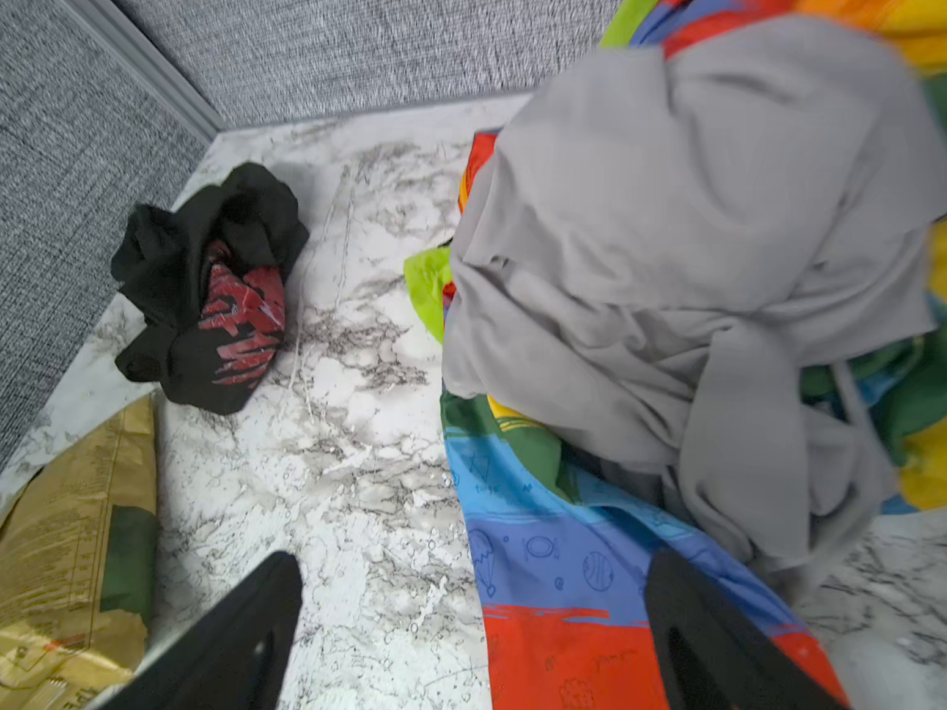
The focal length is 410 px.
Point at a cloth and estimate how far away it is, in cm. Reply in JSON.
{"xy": [203, 260], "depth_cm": 38.6}
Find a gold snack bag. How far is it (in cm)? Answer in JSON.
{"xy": [45, 633], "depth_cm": 27.3}
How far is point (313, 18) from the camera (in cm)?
51.5
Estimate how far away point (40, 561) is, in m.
0.303
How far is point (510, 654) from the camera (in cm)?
23.1
